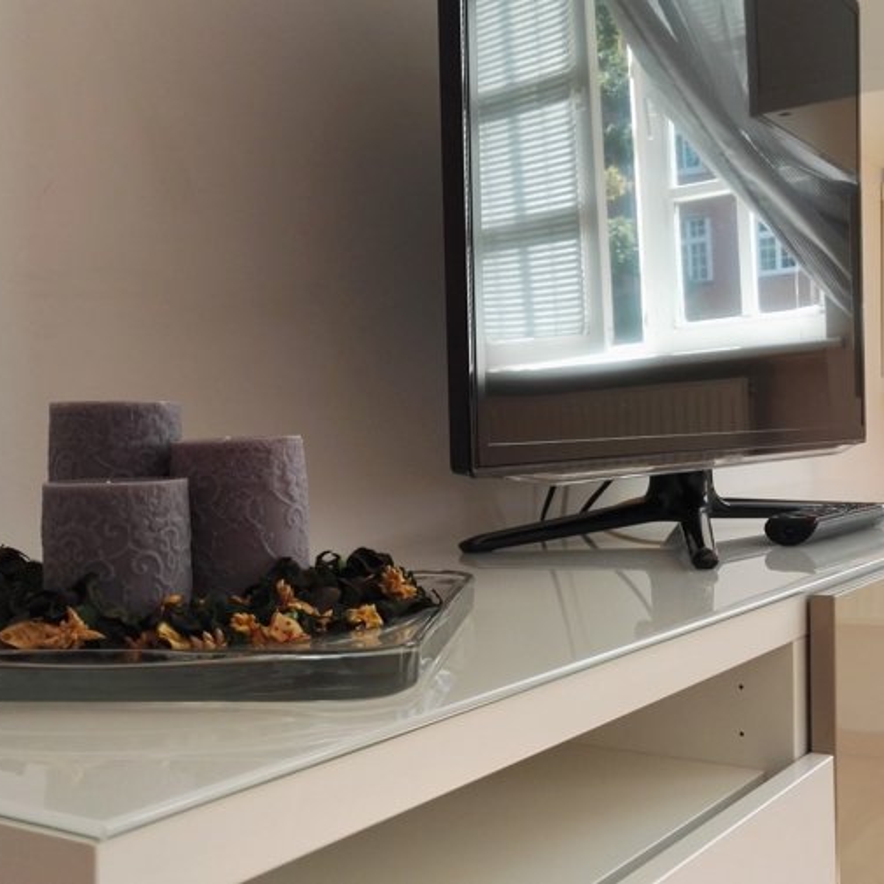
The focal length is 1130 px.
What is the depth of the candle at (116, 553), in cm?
56.9
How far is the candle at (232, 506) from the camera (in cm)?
61.9
